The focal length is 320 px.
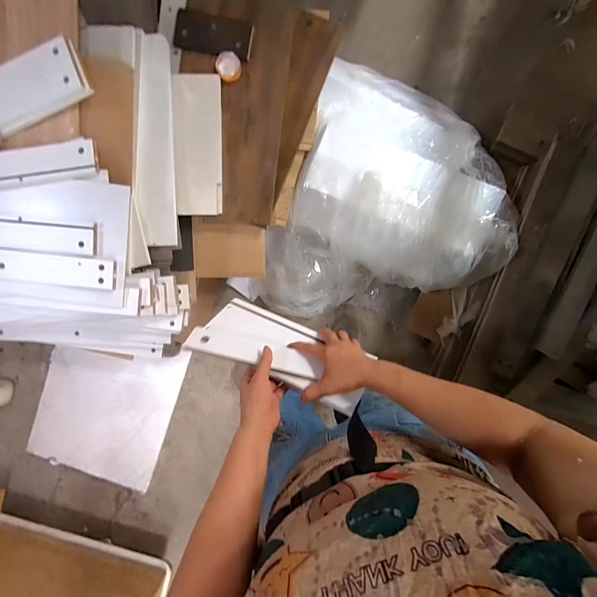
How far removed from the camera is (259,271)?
1.029m

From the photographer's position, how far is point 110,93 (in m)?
0.760

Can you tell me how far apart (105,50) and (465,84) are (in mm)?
1163

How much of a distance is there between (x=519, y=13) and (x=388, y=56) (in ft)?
1.392

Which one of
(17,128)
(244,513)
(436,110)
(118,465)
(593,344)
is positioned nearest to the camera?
(244,513)

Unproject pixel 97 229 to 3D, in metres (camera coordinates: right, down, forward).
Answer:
(-0.493, -0.170, 0.776)

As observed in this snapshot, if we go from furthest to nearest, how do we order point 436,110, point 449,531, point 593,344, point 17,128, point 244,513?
point 436,110 > point 593,344 > point 17,128 > point 244,513 > point 449,531

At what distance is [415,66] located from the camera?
4.084 ft

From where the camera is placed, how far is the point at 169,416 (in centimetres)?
135.6

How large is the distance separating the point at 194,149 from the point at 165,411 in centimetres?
105.0

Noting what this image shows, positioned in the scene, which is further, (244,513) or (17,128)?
(17,128)

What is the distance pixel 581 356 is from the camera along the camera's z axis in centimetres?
93.7

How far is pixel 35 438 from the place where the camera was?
4.534 feet

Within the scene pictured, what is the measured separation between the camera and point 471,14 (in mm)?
1146

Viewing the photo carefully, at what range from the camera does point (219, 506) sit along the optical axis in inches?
13.82

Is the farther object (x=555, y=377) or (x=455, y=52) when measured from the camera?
(x=455, y=52)

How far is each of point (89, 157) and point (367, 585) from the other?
930 millimetres

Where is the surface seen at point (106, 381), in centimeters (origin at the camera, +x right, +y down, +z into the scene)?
(-80.3, 34.8, 132.3)

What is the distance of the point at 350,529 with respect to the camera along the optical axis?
22.1cm

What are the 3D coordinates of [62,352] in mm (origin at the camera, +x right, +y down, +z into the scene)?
(-994, 229, 1332)

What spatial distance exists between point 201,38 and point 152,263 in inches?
25.30

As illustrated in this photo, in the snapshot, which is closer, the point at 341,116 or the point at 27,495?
the point at 341,116

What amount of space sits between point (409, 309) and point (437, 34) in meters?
1.053
